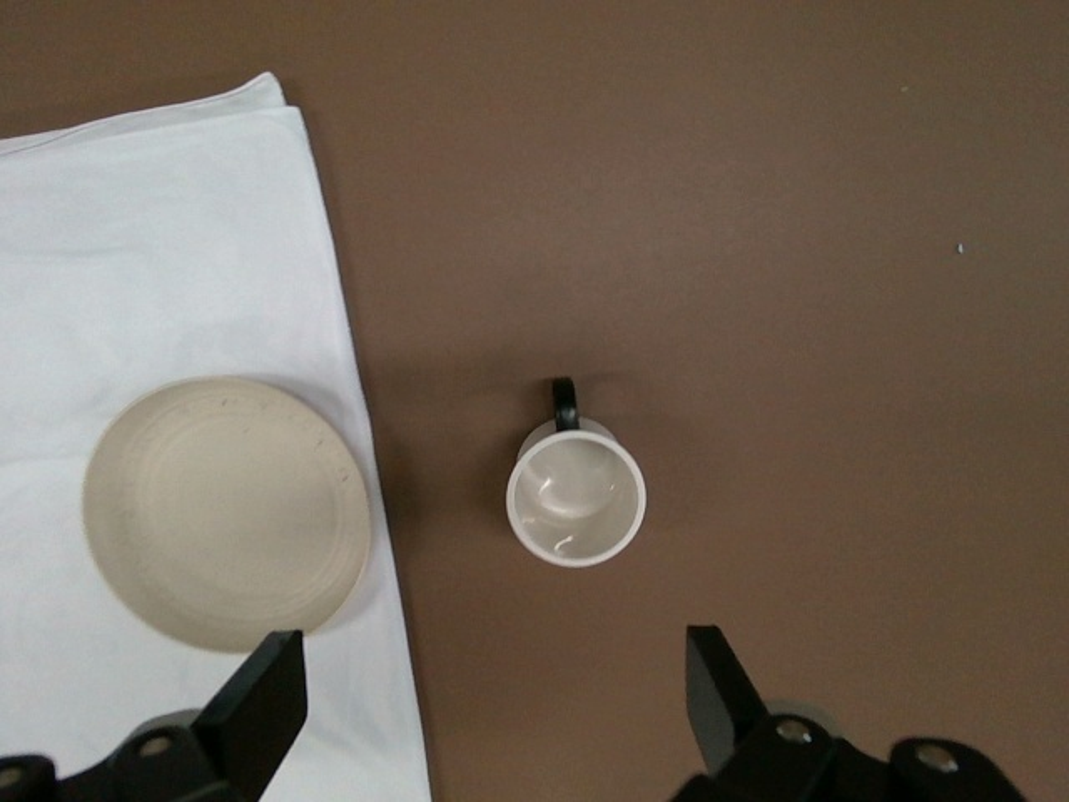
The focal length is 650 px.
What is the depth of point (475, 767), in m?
0.570
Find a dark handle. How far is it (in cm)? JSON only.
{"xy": [565, 413], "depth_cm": 47.1}
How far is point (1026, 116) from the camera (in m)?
0.483
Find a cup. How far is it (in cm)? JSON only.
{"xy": [577, 488], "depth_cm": 52.7}
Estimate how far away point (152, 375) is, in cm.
50.7
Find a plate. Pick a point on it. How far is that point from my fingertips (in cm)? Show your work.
Where the fingertips would meet: at (495, 639), depth ~ 16.4 cm
Plate: at (227, 518), depth ~ 52.1 cm
Ahead = object depth - fingertip depth = 52.1 - 16.4 = 35.7 cm
Right of the fingertips ~ -24.1 cm
Down from the fingertips ~ 3.4 cm
Total distance = sqrt(ahead**2 + right**2 + down**2) = sqrt(35.7**2 + (-24.1)**2 + 3.4**2) = 43.2 cm
